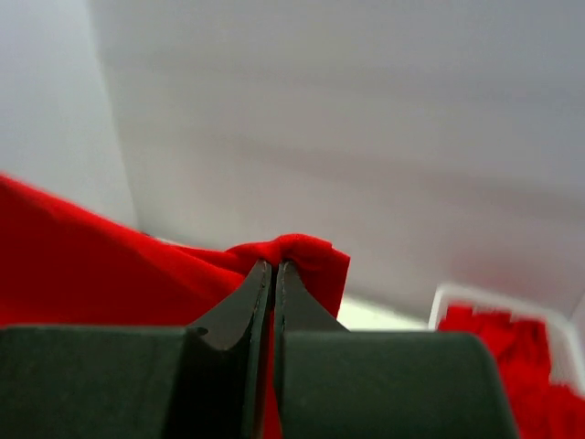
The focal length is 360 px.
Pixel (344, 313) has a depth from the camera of 90 cm.
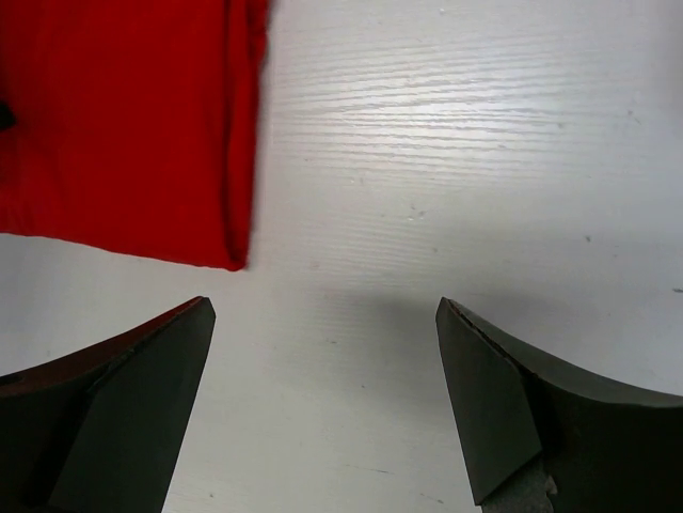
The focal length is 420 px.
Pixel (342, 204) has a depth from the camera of 26 cm.
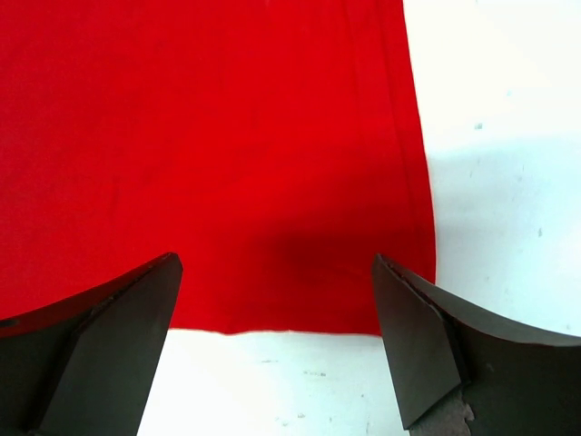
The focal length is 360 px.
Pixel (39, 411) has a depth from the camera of 7 cm.
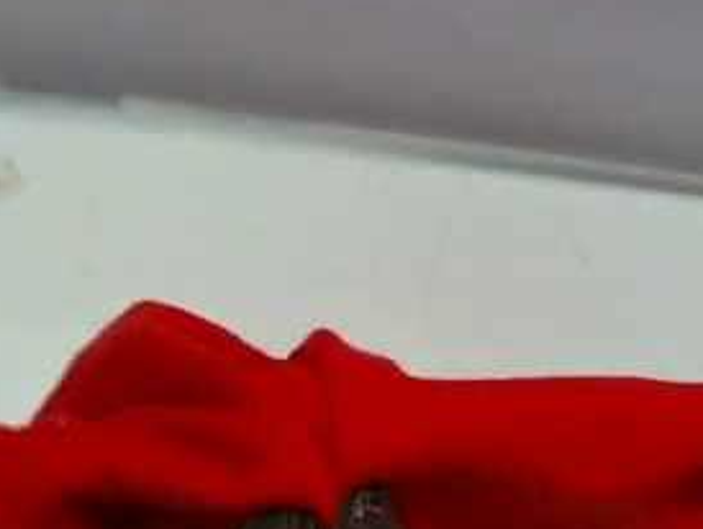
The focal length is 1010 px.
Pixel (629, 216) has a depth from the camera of 73 cm.
